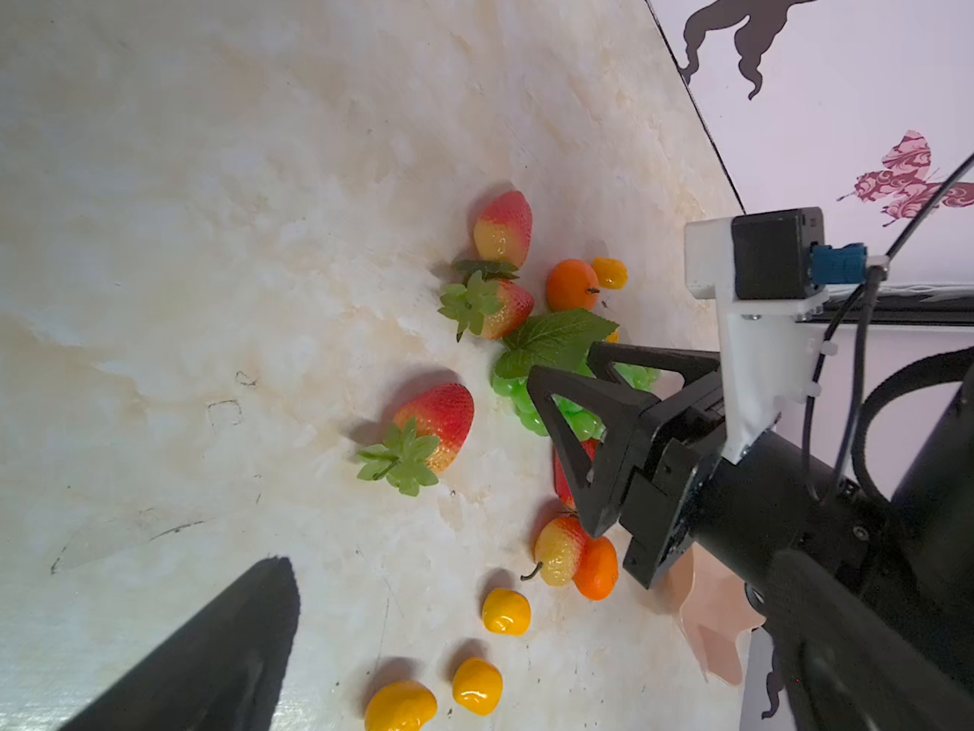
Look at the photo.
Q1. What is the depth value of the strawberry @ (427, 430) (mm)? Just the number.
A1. 257

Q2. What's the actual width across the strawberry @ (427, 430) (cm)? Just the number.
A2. 3.7

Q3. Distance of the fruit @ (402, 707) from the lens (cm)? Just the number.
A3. 25.4

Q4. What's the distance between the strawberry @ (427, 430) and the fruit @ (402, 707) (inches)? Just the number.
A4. 5.2

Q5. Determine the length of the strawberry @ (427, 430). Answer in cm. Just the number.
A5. 6.2

